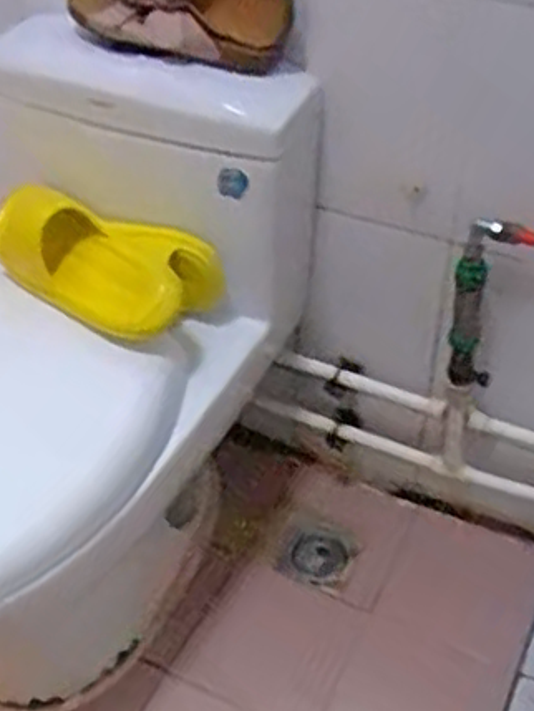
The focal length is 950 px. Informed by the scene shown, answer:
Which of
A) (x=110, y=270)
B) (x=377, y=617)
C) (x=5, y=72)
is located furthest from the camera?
(x=377, y=617)

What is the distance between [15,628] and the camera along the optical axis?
118.8cm

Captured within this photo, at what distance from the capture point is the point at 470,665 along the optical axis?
4.054 ft

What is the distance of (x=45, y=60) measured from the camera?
3.614ft

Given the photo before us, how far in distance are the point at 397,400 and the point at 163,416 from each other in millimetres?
327

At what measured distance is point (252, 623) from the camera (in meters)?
1.255

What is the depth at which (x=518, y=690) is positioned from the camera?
1207mm

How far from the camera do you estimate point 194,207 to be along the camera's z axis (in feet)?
3.781

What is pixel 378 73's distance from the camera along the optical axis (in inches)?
41.49

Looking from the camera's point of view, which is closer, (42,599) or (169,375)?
(169,375)

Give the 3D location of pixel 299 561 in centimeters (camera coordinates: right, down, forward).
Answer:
(4.6, 29.5, 137.4)

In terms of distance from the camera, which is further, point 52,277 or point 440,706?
point 440,706

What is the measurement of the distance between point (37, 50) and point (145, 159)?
0.177 metres

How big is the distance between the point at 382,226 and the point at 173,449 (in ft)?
1.263

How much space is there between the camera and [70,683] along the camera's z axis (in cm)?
116.6

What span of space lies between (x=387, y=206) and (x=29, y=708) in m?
0.737

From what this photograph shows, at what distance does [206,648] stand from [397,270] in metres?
0.531

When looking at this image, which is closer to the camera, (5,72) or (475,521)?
(5,72)

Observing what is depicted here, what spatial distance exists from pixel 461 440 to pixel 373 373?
14.4 cm

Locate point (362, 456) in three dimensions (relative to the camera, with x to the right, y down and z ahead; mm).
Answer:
(138, 146, 1378)

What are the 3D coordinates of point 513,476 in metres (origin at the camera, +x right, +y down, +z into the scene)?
(0.320, 0.157, 1.243)

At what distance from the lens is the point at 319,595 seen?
1.306 m

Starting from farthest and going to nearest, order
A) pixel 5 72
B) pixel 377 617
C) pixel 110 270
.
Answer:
pixel 377 617 → pixel 5 72 → pixel 110 270
